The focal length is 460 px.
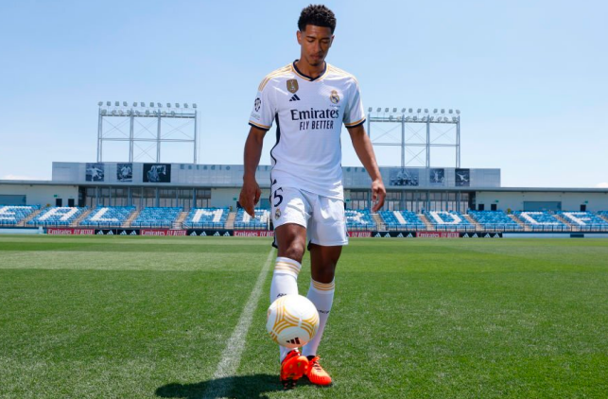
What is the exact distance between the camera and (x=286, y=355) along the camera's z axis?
9.17ft

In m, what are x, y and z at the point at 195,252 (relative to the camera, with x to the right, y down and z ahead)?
(-3.85, 1.89, 16.08)

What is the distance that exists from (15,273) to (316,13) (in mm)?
8351

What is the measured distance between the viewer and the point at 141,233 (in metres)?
40.3

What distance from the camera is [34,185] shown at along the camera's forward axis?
167 feet

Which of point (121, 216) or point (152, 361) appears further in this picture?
point (121, 216)

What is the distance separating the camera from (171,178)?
51.3 m

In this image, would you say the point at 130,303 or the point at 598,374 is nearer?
the point at 598,374

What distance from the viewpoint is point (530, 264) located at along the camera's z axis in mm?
12294

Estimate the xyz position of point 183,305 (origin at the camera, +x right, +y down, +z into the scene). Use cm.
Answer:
(-149, 132, 564)

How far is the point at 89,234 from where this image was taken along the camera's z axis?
38962mm

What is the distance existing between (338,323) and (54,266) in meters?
8.35

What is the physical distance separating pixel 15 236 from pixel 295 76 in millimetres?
32627

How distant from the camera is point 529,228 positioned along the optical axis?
46576 millimetres

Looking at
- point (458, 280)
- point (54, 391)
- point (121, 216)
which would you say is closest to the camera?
point (54, 391)

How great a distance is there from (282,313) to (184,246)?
1894 centimetres

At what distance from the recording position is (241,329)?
4464 mm

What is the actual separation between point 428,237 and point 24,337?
37.8 m

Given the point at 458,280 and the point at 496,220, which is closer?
the point at 458,280

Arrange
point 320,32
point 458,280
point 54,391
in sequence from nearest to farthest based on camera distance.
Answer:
point 54,391, point 320,32, point 458,280

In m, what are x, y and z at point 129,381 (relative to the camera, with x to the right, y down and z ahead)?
(-1.11, 1.15, 2.87)

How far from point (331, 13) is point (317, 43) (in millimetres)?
237

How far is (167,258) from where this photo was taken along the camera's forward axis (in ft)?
43.3
